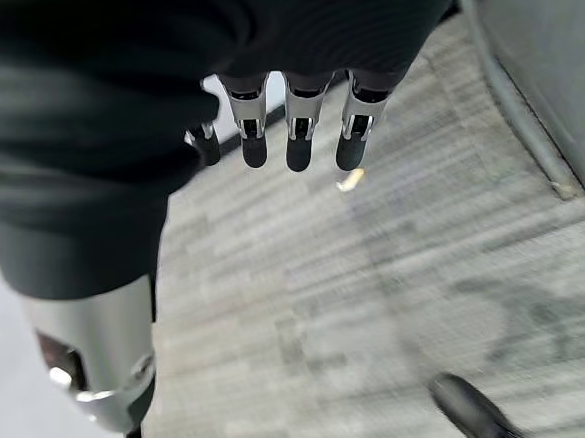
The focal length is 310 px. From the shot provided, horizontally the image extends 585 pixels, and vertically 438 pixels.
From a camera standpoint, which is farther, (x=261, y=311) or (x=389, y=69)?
(x=261, y=311)

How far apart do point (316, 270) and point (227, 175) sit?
404 millimetres

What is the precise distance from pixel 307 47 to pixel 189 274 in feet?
2.859

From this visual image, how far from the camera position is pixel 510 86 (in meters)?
0.618

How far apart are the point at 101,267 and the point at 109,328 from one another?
1.5 cm

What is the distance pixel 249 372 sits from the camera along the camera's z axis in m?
0.705

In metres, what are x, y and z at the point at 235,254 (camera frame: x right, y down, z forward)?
(-0.151, 0.094, 0.817)

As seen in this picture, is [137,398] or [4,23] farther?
[137,398]

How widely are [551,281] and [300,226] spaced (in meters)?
0.461

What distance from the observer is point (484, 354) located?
0.521 meters

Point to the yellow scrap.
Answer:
(350, 180)

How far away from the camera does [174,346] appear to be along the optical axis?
83.2cm

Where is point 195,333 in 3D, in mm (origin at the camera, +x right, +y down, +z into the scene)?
(-258, 305, 809)

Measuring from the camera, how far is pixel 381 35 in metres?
0.084

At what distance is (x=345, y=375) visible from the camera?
1.997ft

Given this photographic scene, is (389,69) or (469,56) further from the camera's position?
(469,56)

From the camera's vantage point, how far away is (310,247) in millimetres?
720

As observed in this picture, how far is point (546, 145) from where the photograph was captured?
1.877 feet
